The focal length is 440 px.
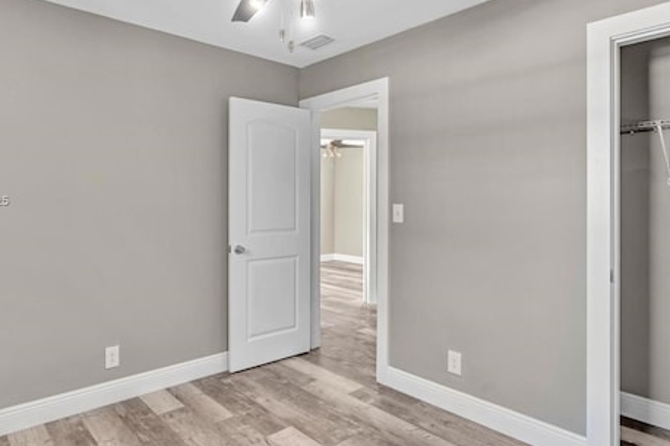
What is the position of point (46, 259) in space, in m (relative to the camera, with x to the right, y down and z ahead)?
(-1.73, 0.22, 2.50)

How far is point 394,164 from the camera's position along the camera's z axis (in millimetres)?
3191

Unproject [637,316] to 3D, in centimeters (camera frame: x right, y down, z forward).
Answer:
(181, 56, 293)

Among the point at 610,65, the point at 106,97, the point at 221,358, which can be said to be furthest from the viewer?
the point at 221,358

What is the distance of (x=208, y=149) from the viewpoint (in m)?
3.26

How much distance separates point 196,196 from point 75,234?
34.4 inches

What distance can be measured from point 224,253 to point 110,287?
88cm

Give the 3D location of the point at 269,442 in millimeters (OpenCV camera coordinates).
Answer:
(-365, 1193, 2452)

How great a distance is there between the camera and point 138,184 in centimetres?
288

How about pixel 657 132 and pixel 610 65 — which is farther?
pixel 657 132

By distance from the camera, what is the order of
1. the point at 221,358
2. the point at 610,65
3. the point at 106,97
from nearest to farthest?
1. the point at 610,65
2. the point at 106,97
3. the point at 221,358

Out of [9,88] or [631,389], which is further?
[631,389]

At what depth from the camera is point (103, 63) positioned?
8.81 ft

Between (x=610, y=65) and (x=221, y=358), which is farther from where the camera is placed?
(x=221, y=358)

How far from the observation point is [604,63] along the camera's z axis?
7.44 feet

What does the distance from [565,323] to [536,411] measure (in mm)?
516

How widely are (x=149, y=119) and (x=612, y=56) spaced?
2.70 metres

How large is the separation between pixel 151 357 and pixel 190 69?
2085 mm

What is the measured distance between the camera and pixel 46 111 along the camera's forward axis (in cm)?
246

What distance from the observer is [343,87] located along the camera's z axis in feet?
11.5

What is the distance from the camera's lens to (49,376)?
8.34 feet

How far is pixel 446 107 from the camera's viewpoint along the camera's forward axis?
9.52 ft

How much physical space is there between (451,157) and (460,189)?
0.71 feet
